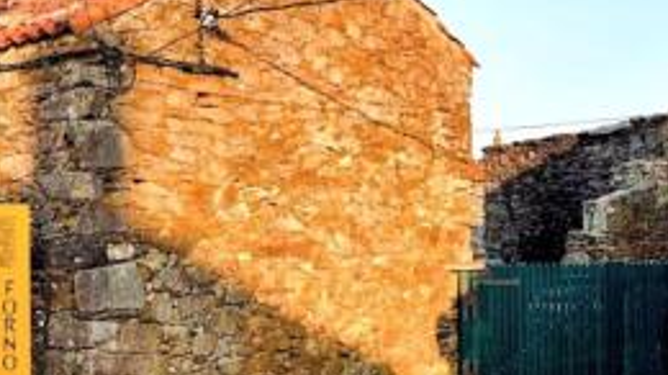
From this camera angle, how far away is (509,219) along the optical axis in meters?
21.6

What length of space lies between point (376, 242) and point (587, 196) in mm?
8635

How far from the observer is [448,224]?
13829 millimetres

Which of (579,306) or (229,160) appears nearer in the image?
(229,160)

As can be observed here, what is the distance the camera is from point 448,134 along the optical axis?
13.8 m

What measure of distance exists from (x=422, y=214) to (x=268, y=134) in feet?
9.43

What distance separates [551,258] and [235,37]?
11.5 metres

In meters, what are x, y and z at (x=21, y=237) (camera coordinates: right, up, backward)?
(-2.61, -0.42, -9.33)

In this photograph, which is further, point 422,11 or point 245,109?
point 422,11

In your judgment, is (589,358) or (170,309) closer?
(170,309)

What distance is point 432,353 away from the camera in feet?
44.1

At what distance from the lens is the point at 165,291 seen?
9.93 meters

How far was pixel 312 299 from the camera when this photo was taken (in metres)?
11.7

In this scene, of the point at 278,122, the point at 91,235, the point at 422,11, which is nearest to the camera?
the point at 91,235

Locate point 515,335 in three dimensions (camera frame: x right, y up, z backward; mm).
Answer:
(2195, -1799, -13999)

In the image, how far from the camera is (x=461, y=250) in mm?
13939

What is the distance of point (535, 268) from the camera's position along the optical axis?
46.1 feet

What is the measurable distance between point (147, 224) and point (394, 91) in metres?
4.19

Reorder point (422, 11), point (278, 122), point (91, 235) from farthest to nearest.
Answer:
1. point (422, 11)
2. point (278, 122)
3. point (91, 235)

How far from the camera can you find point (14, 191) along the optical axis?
32.7ft

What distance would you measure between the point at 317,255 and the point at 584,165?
9.83 metres

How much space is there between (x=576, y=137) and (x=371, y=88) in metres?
8.97

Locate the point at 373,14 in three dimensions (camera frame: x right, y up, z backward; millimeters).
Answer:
(437, 1936, -12749)
